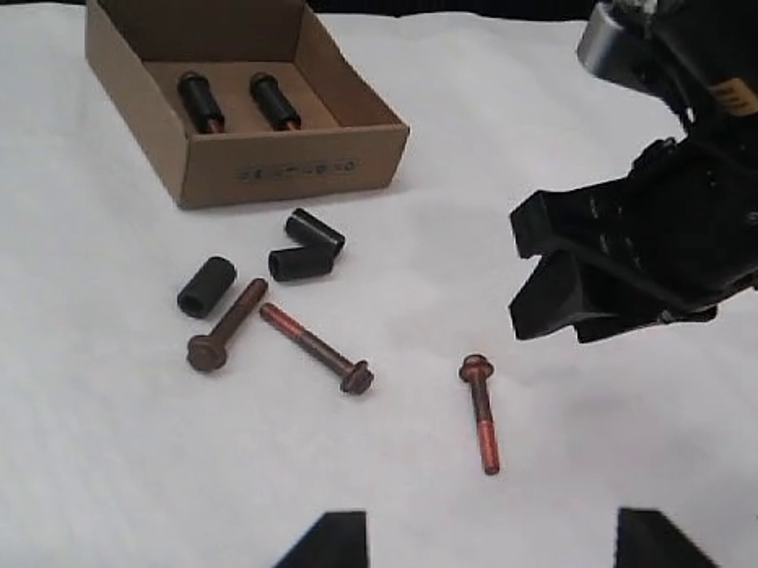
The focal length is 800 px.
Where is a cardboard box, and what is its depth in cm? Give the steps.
Position in the image: (296, 160)
Edges: (114, 104), (387, 104)
Size in pixels = 387 - 114 = 273 px
Actual size: about 16.4 cm
Distance from the camera = focal length * actual size / size in pixels = 800 * 16.4 / 273 = 48.1 cm
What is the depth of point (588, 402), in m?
0.511
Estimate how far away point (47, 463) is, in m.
0.342
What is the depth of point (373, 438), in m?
0.425
